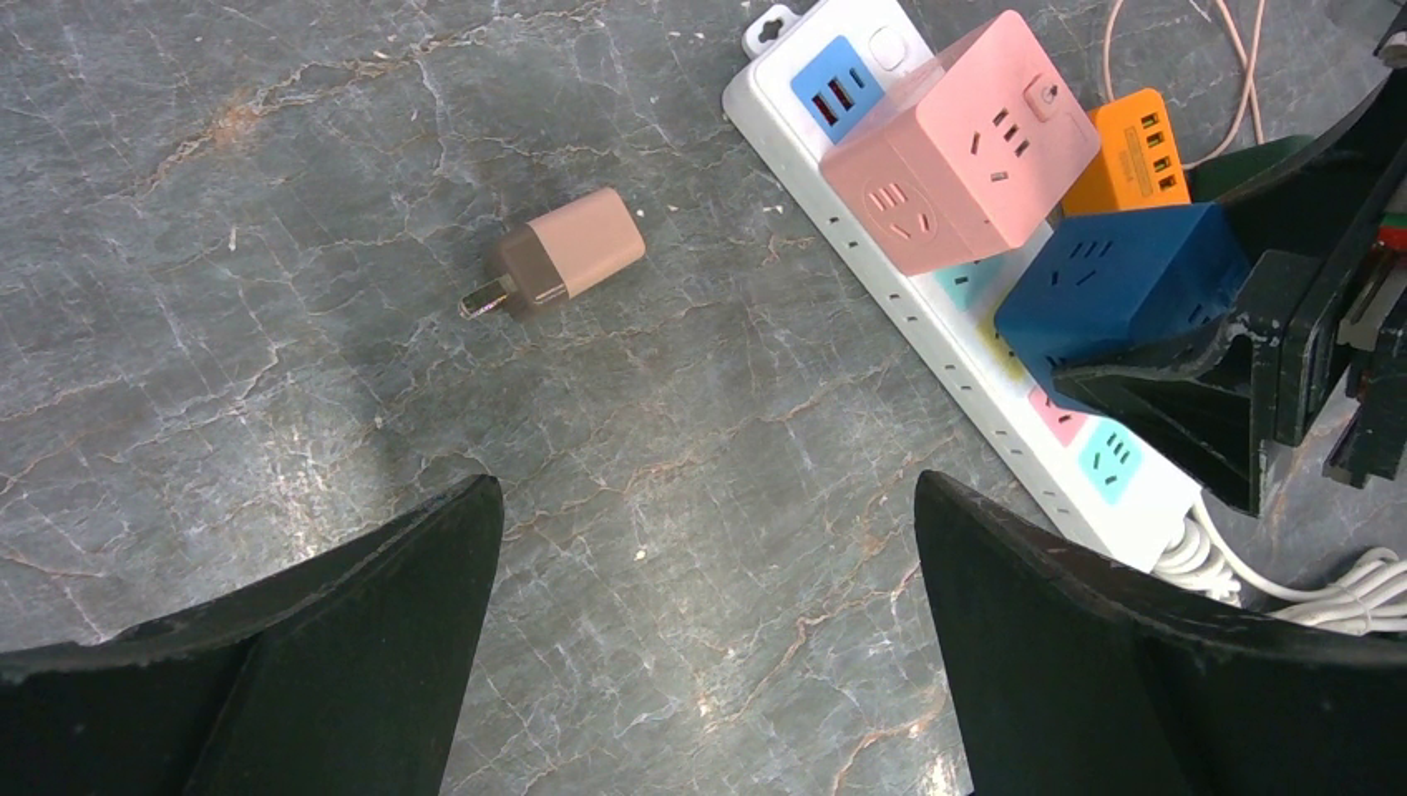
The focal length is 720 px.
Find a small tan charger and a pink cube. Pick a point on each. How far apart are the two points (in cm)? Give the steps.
Small tan charger: pixel (578, 244), depth ≈ 22.7 cm
Pink cube: pixel (964, 156), depth ≈ 22.6 cm
Gap across the image ≈ 12.5 cm
Depth gap = 22.7 - 22.6 = 0.1 cm
Straight-line distance = sqrt(gap across the image^2 + depth gap^2) = sqrt(12.5^2 + 0.1^2) = 12.5 cm
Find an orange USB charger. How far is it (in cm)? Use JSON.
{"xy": [1130, 181], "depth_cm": 33.7}
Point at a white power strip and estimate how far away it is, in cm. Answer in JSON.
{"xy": [1110, 490], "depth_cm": 33.5}
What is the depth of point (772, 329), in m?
0.300
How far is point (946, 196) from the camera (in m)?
0.234
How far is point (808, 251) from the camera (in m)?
0.306
